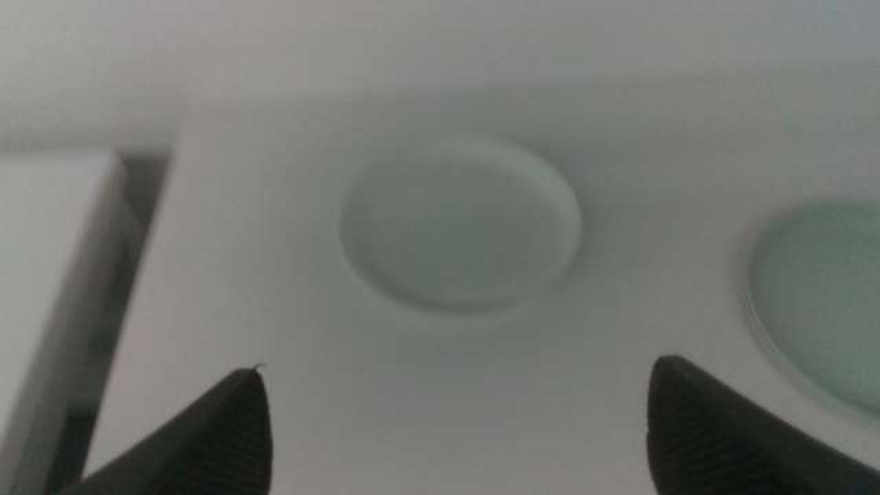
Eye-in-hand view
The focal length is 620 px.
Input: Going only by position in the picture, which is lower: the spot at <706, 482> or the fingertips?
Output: The spot at <706, 482> is lower in the picture.
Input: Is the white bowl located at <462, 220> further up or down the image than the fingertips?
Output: In the image, the white bowl located at <462, 220> appears further up.
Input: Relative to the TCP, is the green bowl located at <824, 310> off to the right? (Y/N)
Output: Y
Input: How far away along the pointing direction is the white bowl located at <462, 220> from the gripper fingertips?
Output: Looks like 0.361 meters.
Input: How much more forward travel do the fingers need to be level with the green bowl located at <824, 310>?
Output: 0.275 meters.
